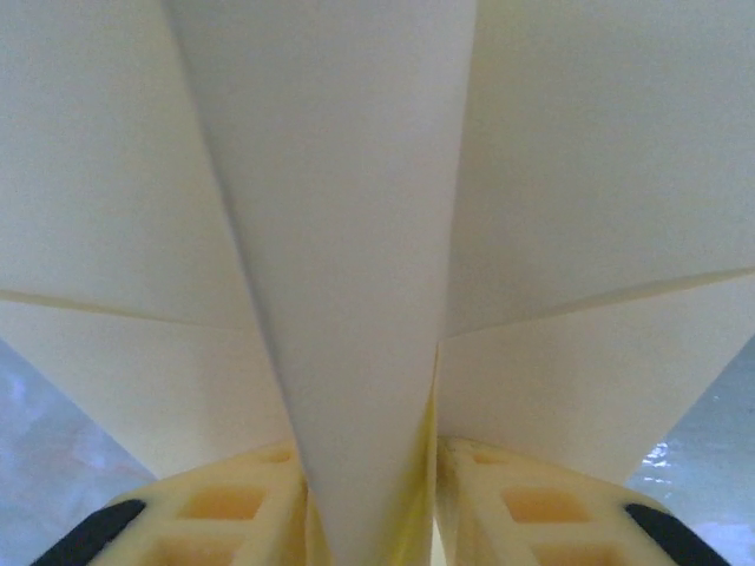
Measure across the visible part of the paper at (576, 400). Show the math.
Real span: about 5.0 cm
Edge pixels: (440, 430), (722, 369)
Span in the image = sqrt((722 - 440)^2 + (430 - 369)^2) = 289 px
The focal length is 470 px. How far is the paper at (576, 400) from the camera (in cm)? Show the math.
Distance from the camera = focal length * real span / span in the image = 470 * 5.0 / 289 = 8.1 cm
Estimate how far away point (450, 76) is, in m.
0.07
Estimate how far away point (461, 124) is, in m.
0.07
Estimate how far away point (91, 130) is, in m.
0.08
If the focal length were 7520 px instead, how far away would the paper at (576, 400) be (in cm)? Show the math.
Distance from the camera = focal length * real span / span in the image = 7520 * 5.0 / 289 = 130.1 cm
